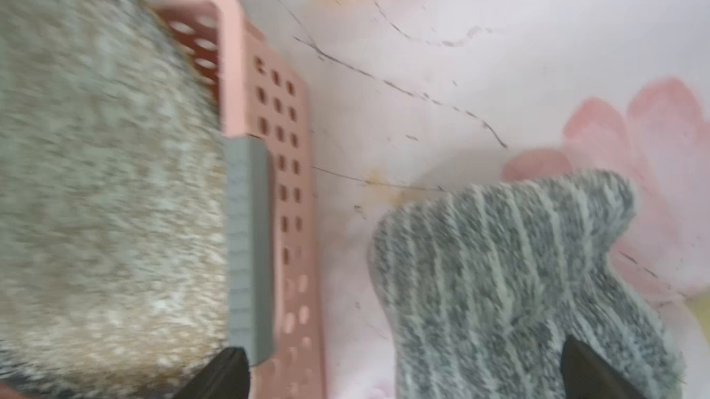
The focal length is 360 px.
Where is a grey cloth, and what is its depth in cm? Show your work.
Location: (494, 276)
Endpoints: (396, 358), (653, 310)
Apparent size = √((653 − 396)² + (358 − 310)²) = 261 px
Actual size ≈ 10.9 cm
Distance from the camera = focal length × actual size / apparent size = 360 × 10.9 / 261 = 15.0 cm
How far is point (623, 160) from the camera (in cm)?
18.0
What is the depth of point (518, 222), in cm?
14.2
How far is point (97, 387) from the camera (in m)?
0.226
